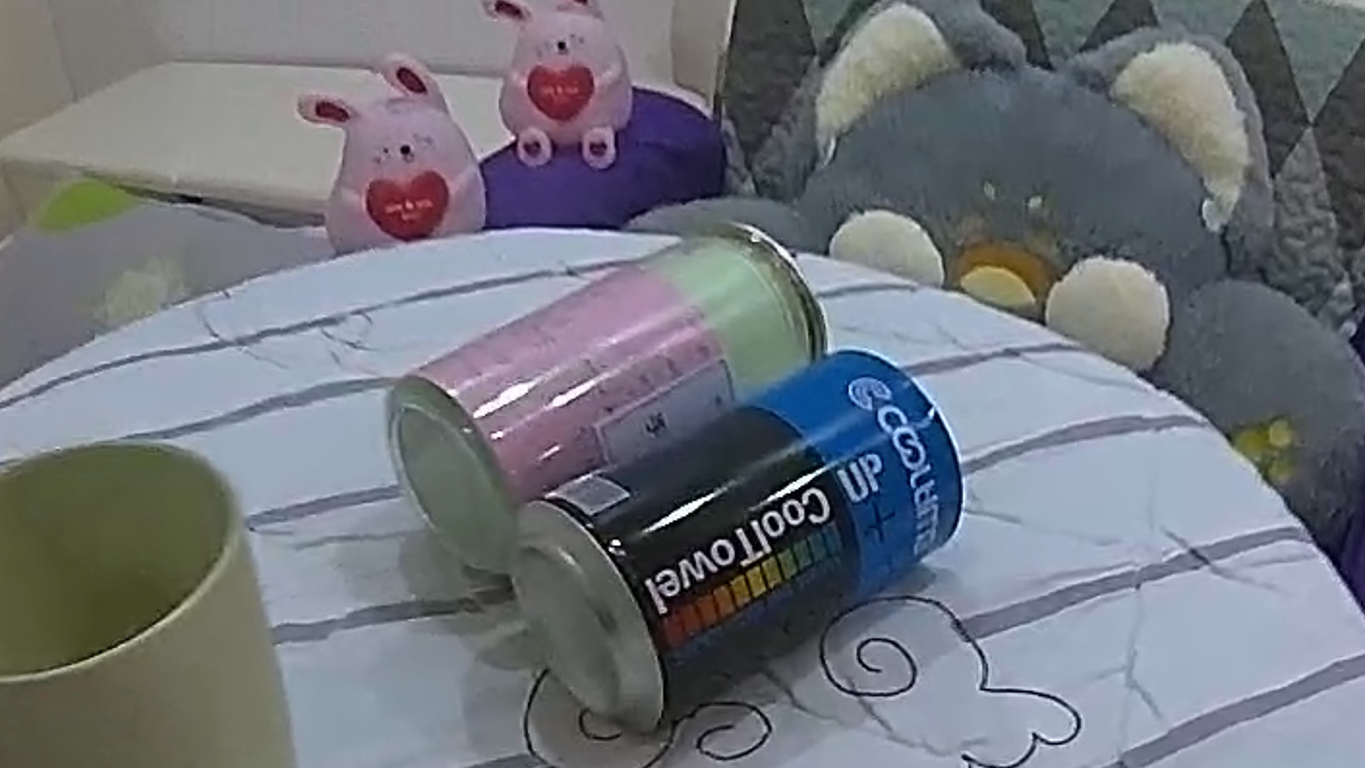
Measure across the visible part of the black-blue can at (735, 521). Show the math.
Physical span ~ 5.8 cm
Edge pixels: (692, 435), (795, 641)
Span in the image = sqrt((795 - 692)**2 + (641 - 435)**2) = 230 px
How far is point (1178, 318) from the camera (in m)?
0.785
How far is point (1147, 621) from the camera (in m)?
0.315
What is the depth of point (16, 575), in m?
0.248
